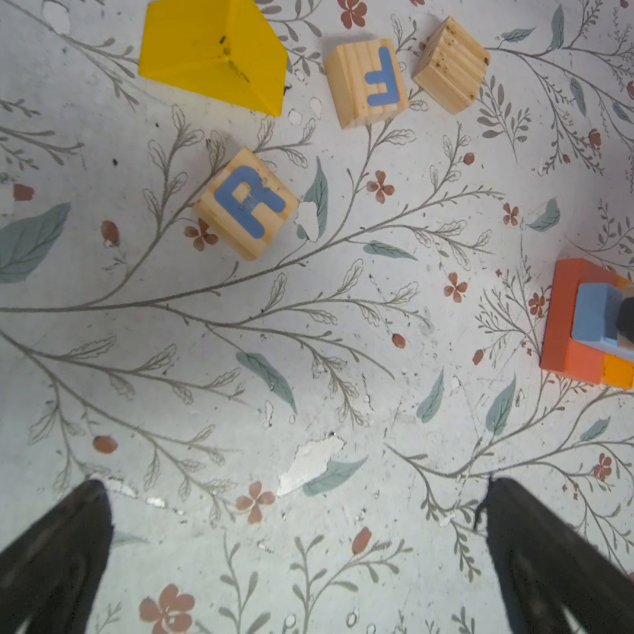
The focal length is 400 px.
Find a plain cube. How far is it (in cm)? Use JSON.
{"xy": [451, 64], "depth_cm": 19.4}
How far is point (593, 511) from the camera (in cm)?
23.4
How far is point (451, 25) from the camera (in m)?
0.195
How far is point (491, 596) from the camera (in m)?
0.204
